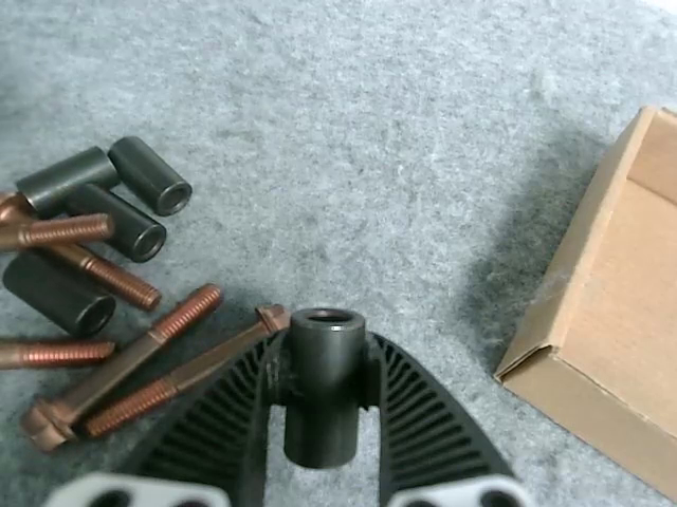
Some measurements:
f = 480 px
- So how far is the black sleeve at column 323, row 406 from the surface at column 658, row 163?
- Best guess: 20.9 cm.
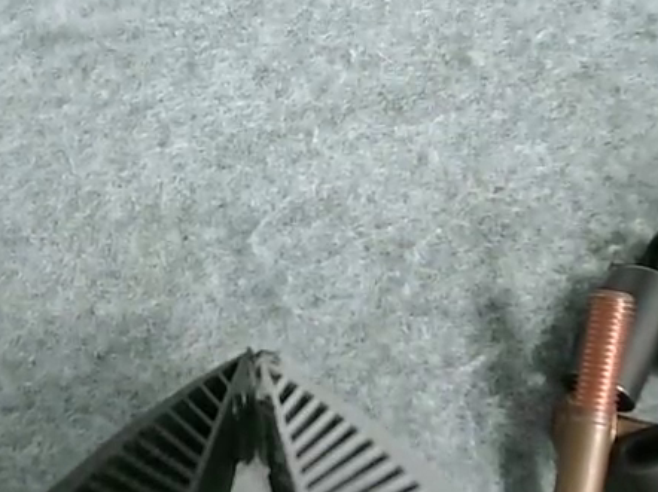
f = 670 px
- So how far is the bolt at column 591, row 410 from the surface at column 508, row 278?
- Best guess: 4.7 cm.
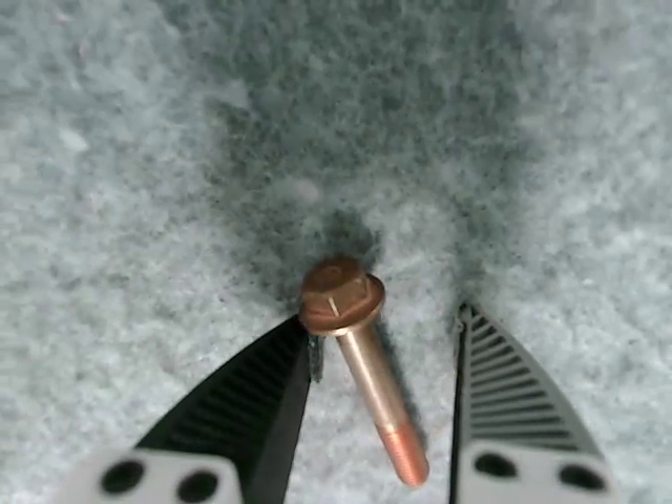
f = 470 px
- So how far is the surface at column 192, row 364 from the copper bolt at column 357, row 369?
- Best guess: 4.3 cm.
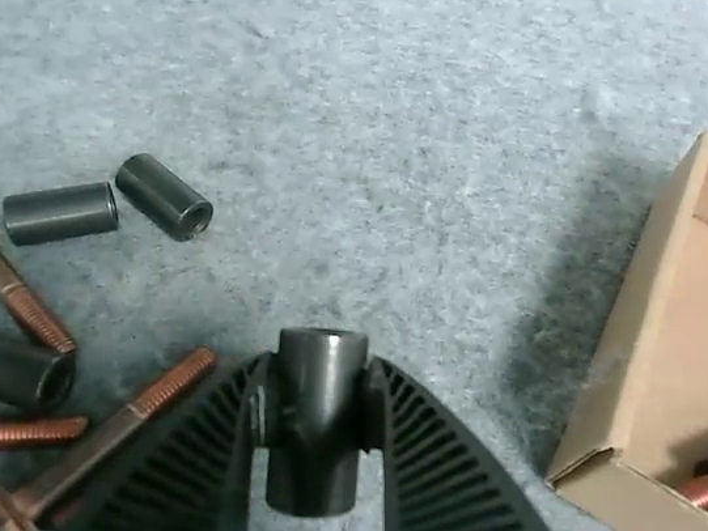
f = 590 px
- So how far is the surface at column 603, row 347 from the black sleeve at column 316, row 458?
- Best guess: 12.5 cm.
